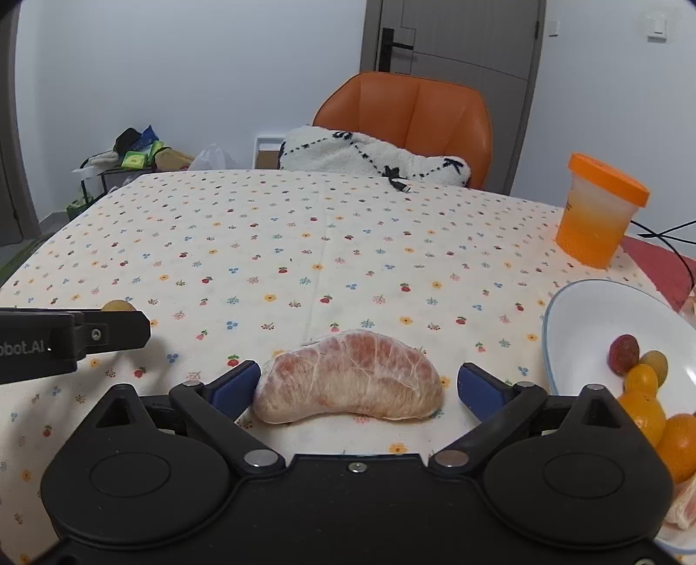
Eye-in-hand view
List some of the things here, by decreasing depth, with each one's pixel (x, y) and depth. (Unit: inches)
white plastic bag: [213, 157]; 50.8 in
gray door: [490, 47]; 44.5 in
orange leather chair: [426, 117]; 29.1 in
white fluffy blanket: [307, 147]; 28.1 in
orange plastic cup: [603, 200]; 9.6 in

